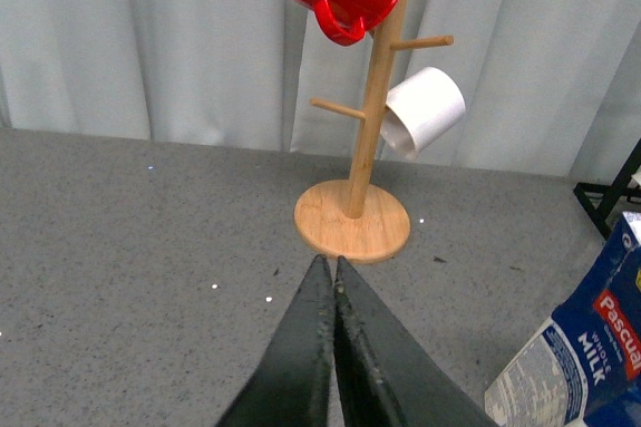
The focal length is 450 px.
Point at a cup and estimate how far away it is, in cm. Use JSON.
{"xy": [424, 104], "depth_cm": 41.4}
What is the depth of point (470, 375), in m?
0.366
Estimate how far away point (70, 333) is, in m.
0.371
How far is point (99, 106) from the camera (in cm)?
59.8
